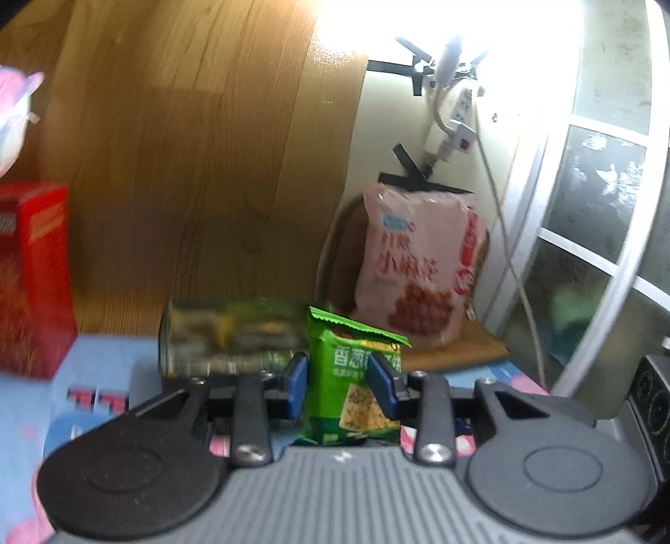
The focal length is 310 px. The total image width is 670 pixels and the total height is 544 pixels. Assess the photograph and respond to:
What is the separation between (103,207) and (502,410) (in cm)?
41.3

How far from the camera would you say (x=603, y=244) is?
17.65 inches

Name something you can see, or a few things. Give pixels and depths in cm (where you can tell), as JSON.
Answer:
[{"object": "wood-grain panel", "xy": [189, 167], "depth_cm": 31.2}, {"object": "dark box", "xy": [222, 343]}, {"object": "wooden board", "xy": [460, 356], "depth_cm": 47.4}, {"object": "pink snack bag", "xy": [418, 268], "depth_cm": 43.8}, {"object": "white power strip", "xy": [456, 112], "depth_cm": 40.3}, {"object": "red box", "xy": [33, 275]}]

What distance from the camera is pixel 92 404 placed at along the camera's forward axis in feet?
0.723

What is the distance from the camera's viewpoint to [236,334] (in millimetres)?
293

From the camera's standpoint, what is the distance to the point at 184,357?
0.224 meters

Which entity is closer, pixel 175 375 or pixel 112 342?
pixel 175 375

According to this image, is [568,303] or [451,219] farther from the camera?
[568,303]

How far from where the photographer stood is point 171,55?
24.0cm

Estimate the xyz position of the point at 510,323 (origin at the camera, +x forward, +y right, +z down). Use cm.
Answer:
(65.2, 39.1, 8.4)

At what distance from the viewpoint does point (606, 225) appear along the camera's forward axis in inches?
17.31

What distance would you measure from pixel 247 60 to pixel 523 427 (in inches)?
15.93

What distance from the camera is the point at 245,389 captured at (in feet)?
0.289

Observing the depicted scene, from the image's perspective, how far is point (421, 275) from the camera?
44.0cm

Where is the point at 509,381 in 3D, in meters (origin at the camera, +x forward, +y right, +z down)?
(0.446, 0.275, 0.156)

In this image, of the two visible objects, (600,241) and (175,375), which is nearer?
(175,375)

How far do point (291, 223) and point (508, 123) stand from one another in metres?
0.503

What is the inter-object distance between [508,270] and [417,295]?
0.338m
